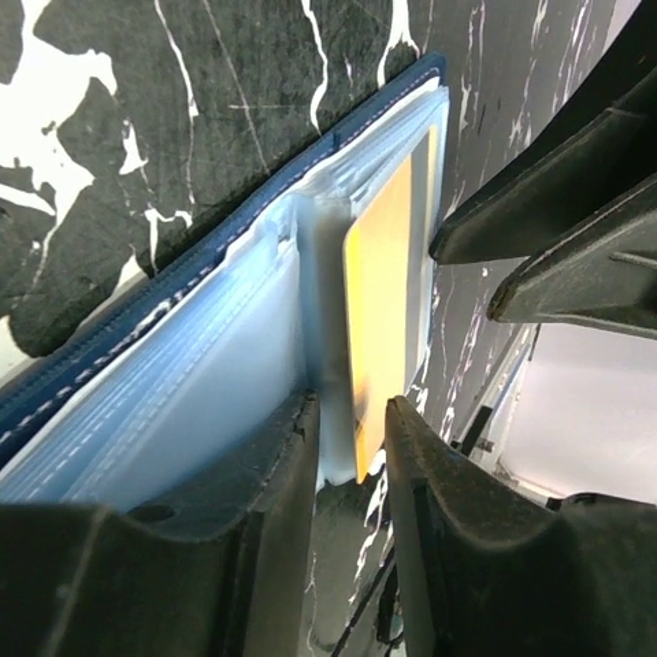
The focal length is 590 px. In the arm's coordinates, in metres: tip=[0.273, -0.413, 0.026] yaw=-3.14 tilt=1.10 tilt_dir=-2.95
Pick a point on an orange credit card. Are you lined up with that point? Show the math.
Orange credit card: pixel (379, 315)
Where the gripper would land if lowered straight down: (348, 404)
Gap right in the image ~ 0.015 m
Gap up in the image ~ 0.018 m
Image right, in the arm's axes = (cos(yaw), sin(yaw)) = (cos(-3.14), sin(-3.14)) = (-1.000, -0.002)
Image up, in the arm's axes = (-sin(yaw), cos(yaw)) = (0.002, -1.000)
Move = gap right * image right + gap up * image up = 0.015 * (-1.000, -0.002) + 0.018 * (0.002, -1.000) = (-0.015, -0.018) m
New position = tip + move = (0.273, -0.413) + (-0.015, -0.018) = (0.258, -0.431) m
Length of the move = sqrt((-0.015)**2 + (-0.018)**2) = 0.023 m
Lined up (within 0.02 m)? 0.023 >= 0.02, so no
